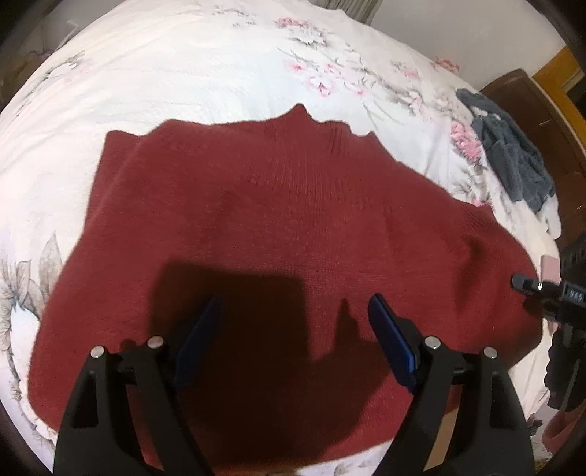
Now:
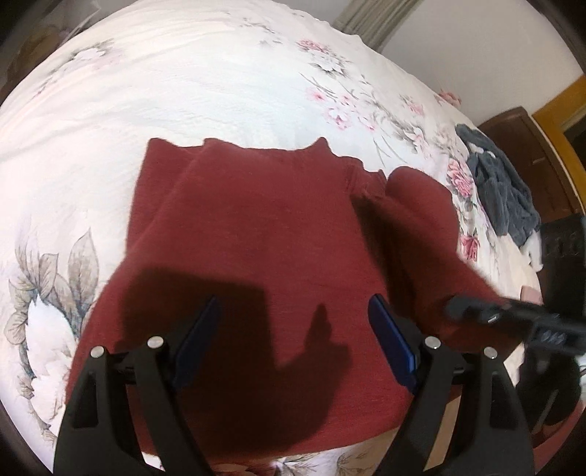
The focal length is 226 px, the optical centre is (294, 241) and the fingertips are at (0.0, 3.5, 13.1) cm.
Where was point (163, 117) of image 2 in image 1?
[126, 110]
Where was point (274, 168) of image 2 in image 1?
[240, 141]
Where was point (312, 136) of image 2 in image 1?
[290, 104]
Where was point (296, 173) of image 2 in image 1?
[268, 144]
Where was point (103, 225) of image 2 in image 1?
[66, 225]
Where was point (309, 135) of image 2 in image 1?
[287, 104]
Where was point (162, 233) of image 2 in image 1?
[105, 223]
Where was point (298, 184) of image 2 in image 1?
[269, 154]
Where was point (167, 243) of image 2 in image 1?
[109, 233]
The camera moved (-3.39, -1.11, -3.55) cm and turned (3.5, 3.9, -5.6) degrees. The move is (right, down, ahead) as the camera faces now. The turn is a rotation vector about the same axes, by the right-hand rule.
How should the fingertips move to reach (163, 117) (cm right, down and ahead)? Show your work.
Same point in image 1: (126, 110)
Lens distortion: too large to triangulate
Depth by eye ≈ 20.4 cm
Right of the camera ≈ -15.6 cm
Down from the camera ≈ -14.7 cm
From the fingertips = (right, down, depth) - fingertips = (-15.6, -14.7, 20.4) - (0.0, 3.5, 13.1) = (-15.6, -18.2, 7.3) cm
If I closed now, would that point be between the fingertips? no
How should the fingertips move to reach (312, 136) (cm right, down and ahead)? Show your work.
Same point in image 1: (290, 104)
Lens distortion: noticeable, but triangulation still works here
Corrected for the turn = (290, 104) rotated by (-3.5, -3.9, 5.6) degrees = (287, 122)
Shift in x = 287 - 312 = -25 px
Pixels from centre = 287 - 294 = -7 px
Depth = (focal length × move right - pixels from centre × move ahead) / shift = (226 × (-3.39) - (-7) × (-3.55)) / (-25) = (-766.14 - 24.85) / (-25) = -790.99 / (-25) = 31.6 cm
Right of the camera ≈ 2.8 cm
Down from the camera ≈ -16.0 cm
From the fingertips = (right, down, depth) - fingertips = (2.8, -16.0, 31.6) - (0.0, 3.5, 13.1) = (2.8, -19.5, 18.5) cm
If I closed now, would that point be between the fingertips? no
